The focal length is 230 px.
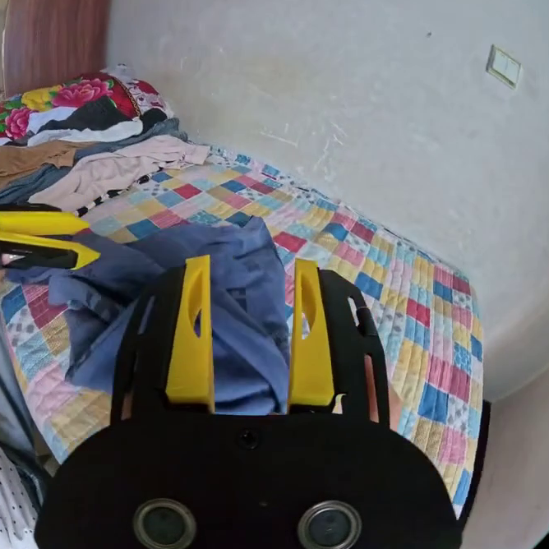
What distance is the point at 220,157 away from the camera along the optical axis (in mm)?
816

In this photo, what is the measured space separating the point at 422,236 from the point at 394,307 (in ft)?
1.102

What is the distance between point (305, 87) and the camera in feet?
1.837

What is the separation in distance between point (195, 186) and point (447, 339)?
76.7 centimetres

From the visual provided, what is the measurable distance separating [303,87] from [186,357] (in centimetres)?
78.1

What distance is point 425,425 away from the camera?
283mm

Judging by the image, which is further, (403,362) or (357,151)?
(357,151)

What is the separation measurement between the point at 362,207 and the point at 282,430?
29.71 inches

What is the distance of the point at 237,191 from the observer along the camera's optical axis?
65.2cm

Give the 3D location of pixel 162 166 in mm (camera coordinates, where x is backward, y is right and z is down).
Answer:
(-664, -374, -365)

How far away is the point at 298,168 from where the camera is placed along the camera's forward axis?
2.424 ft

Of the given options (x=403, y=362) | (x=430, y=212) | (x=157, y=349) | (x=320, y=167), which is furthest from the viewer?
(x=320, y=167)

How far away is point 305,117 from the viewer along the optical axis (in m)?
0.621

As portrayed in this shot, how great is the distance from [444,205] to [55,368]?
3.058 feet

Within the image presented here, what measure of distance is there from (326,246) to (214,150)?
63.8cm

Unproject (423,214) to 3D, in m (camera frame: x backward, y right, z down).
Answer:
(-0.606, 0.455, -0.171)

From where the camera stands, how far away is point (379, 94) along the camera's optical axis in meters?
0.480

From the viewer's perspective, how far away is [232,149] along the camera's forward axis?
0.819 m

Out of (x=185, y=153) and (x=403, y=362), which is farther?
(x=185, y=153)

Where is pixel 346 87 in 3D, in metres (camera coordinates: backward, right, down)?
(-0.509, 0.221, -0.521)

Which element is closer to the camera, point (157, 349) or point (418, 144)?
point (157, 349)

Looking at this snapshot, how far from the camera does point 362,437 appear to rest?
4.8 centimetres

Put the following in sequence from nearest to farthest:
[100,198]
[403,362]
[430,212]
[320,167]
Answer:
[403,362] → [100,198] → [430,212] → [320,167]
